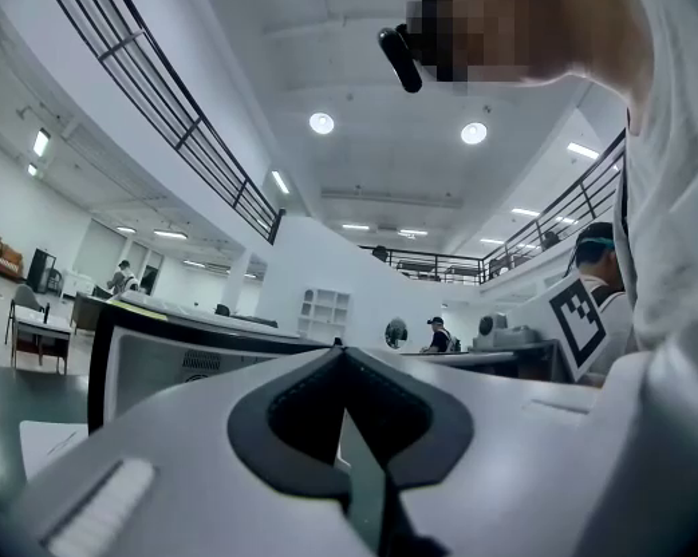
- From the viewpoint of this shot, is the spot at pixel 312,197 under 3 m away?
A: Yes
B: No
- B
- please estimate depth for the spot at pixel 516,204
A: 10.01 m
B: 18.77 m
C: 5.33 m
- C
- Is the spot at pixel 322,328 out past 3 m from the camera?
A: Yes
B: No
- A
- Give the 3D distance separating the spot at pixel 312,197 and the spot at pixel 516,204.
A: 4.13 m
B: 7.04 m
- B
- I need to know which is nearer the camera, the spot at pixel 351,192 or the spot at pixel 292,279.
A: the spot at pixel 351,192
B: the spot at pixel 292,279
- B
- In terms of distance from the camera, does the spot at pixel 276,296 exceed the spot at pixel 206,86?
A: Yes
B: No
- A
